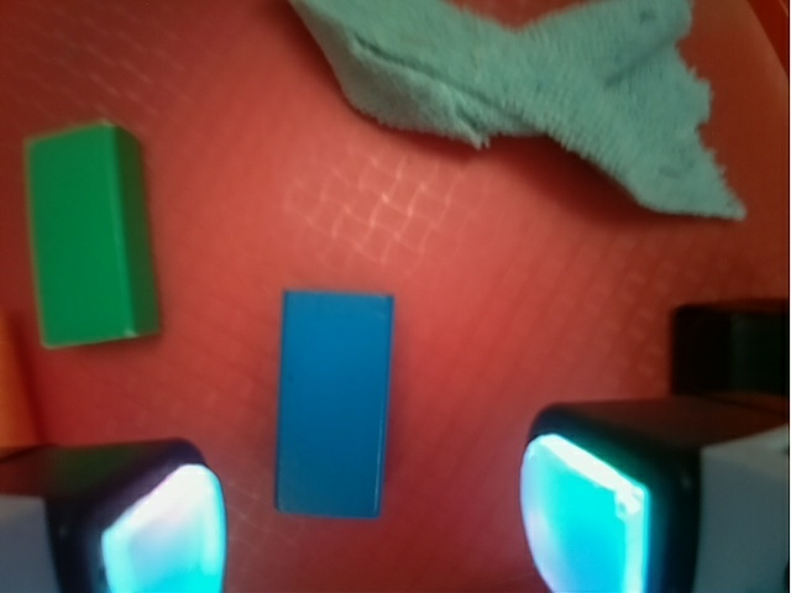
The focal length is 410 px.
<question>Give the depth of the blue block seen at (x=335, y=402) relative to the camera. Measure in inches.</question>
<answer>4.3</answer>
<question>How wide should I open the fingers to get around the blue block seen at (x=335, y=402)? Measure in inches.</question>
<answer>1.2</answer>
<question>Determine the length of the blue block seen at (x=335, y=402). Measure in inches.</question>
<answer>2.4</answer>
